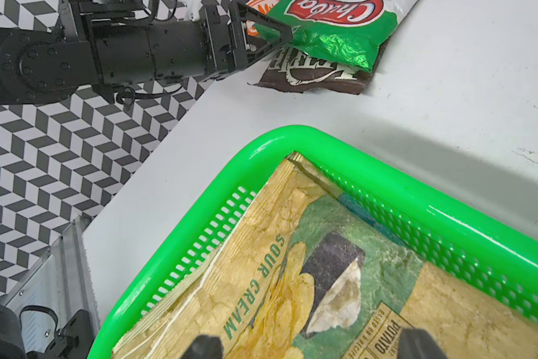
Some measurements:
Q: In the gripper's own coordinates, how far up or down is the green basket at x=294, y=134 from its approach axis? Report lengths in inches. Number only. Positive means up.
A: -1.7
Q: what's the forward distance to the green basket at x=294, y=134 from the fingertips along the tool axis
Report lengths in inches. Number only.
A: 8.0
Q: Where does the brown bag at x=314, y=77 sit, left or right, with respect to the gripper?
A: right
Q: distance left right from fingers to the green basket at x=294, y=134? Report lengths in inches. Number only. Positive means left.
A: -0.3
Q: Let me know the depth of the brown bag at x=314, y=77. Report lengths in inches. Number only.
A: 17.4
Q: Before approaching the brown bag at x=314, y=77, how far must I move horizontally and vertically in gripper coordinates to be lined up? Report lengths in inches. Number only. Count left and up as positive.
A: -1.4, -1.9
